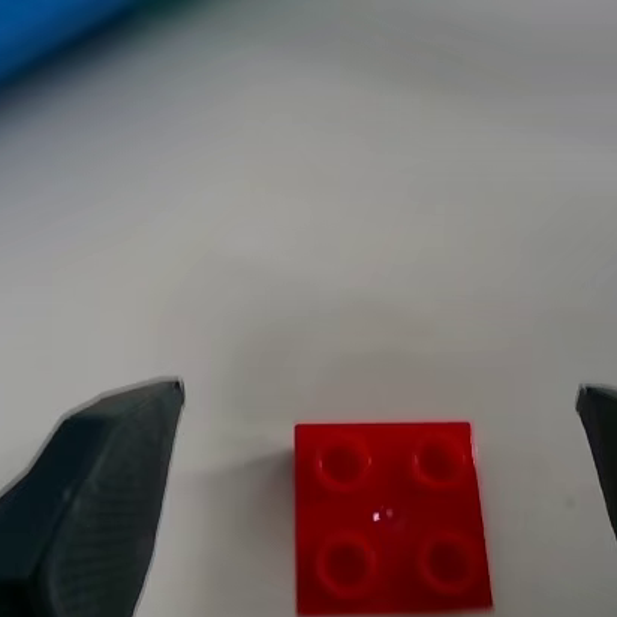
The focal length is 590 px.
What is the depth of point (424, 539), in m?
0.098
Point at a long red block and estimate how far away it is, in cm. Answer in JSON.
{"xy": [391, 542], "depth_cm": 9.8}
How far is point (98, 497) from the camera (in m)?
0.067
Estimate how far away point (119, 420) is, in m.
0.076
